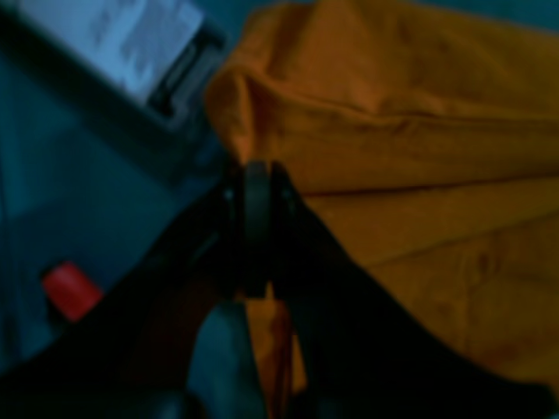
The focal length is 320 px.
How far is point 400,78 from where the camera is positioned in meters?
0.141

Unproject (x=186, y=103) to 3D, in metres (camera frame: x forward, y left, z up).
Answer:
(0.134, 0.040, 0.046)

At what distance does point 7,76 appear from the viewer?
5.68 inches

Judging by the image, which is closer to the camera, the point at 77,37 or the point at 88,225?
the point at 77,37

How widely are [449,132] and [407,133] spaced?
0.019 meters

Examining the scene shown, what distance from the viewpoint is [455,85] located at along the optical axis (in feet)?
0.468

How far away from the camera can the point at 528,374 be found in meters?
0.167

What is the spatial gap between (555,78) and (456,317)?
0.382ft

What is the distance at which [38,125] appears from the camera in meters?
0.149

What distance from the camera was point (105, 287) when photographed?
16.2 centimetres

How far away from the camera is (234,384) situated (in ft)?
0.569

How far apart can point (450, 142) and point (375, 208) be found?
0.138ft

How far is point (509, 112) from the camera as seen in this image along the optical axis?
144 millimetres

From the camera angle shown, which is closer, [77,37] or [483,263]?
[77,37]

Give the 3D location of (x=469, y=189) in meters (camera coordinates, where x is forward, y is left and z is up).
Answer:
(0.153, -0.087, 0.009)

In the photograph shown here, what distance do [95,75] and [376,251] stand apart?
147mm

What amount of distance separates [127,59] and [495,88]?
6.17 inches

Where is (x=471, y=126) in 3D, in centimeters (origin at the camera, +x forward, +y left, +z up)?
(14.2, -8.2, 3.6)

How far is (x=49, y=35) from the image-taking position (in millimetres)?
124

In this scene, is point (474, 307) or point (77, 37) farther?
point (474, 307)

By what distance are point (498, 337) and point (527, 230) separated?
57mm
